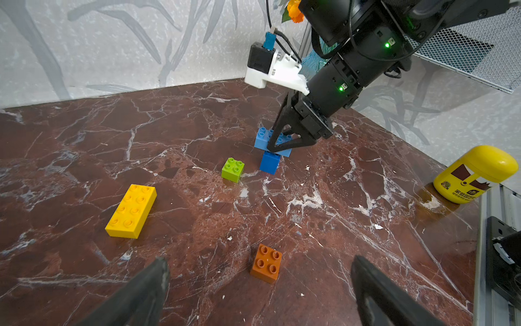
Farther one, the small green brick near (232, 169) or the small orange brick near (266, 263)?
small green brick

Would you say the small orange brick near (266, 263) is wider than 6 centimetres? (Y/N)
N

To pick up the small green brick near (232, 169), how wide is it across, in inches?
1.3

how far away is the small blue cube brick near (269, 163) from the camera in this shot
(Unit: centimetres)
34.5

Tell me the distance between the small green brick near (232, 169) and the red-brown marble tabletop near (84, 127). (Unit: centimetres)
28.5

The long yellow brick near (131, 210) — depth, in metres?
0.235

